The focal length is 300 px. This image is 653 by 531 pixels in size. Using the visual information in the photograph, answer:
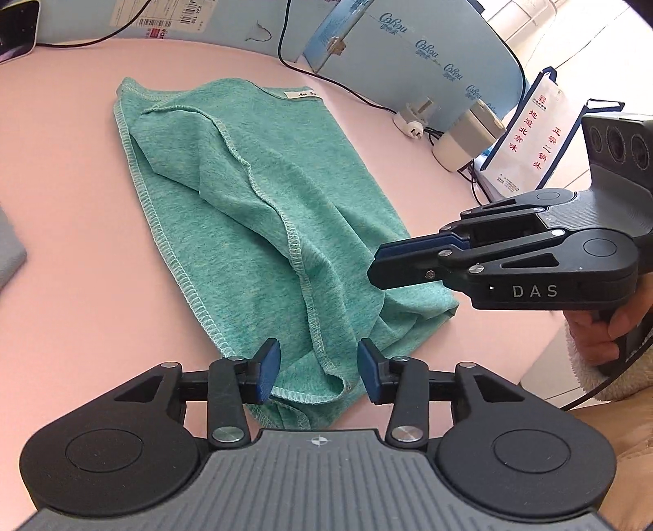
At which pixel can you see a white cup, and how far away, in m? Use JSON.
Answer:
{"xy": [465, 143], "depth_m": 0.475}

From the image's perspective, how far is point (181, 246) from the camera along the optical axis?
16.5cm

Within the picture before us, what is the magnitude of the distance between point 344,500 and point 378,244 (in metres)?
0.227

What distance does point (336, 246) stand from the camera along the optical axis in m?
0.211

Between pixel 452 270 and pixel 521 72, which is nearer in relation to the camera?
pixel 452 270

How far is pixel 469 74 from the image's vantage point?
462 millimetres

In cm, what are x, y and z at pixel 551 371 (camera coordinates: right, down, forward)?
(146.6, 62.2, 141.5)

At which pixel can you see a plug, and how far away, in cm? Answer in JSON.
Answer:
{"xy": [412, 123], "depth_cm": 47.3}

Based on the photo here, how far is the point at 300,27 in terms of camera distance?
13.48 inches

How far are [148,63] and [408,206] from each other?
13.91 inches

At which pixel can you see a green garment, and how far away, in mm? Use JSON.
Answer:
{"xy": [261, 213], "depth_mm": 178}

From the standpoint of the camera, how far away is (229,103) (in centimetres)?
22.8

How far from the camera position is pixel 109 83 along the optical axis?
19.7 centimetres

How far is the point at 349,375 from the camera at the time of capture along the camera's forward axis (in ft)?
0.568

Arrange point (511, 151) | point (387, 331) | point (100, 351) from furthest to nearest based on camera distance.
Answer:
1. point (511, 151)
2. point (387, 331)
3. point (100, 351)

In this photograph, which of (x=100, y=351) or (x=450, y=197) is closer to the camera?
(x=100, y=351)

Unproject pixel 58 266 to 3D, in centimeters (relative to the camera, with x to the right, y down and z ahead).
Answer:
(-14.5, -0.3, 12.6)

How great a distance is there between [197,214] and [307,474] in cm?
16.5

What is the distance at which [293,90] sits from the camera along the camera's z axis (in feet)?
0.973

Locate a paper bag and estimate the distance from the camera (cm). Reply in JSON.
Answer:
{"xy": [531, 135], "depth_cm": 50.2}

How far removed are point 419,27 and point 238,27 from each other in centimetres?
29.0
